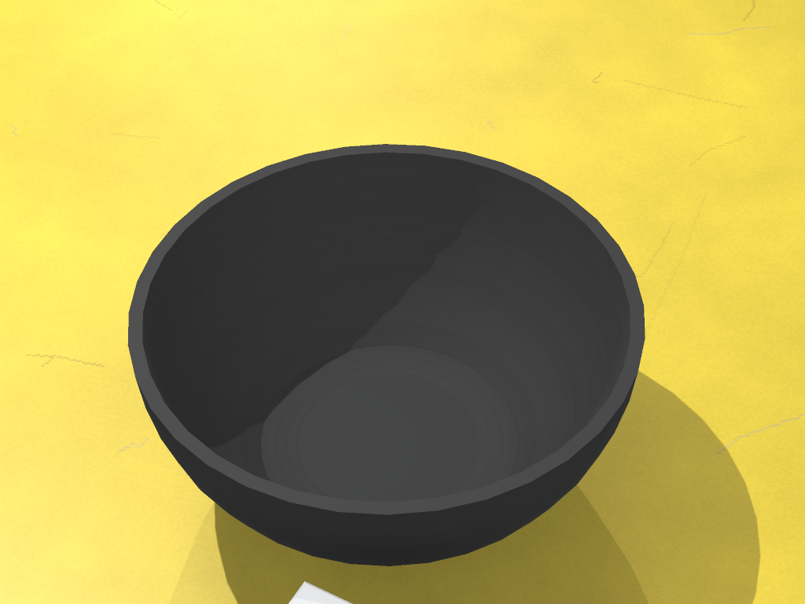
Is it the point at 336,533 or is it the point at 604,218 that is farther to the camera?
the point at 604,218

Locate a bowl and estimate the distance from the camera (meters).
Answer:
(387, 350), 0.398 meters

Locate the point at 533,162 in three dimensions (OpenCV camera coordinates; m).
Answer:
(0.036, -0.038, 0.454)

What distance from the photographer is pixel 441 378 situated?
392 millimetres

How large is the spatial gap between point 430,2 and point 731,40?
9.1 cm

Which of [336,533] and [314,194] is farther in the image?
[314,194]

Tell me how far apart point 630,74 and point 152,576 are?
21.3cm

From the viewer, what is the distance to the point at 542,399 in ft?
1.244

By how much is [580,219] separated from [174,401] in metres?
0.098

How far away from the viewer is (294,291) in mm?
394

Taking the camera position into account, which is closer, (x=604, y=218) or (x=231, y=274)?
(x=231, y=274)

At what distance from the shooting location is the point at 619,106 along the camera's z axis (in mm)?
471

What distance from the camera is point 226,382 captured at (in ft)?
1.244

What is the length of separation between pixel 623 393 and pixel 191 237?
0.104 metres

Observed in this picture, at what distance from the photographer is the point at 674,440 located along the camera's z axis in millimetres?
384

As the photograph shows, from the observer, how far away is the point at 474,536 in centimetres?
32.4

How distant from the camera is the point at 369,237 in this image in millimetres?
396

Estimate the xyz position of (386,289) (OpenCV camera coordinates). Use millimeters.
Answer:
(-4, -3, 399)
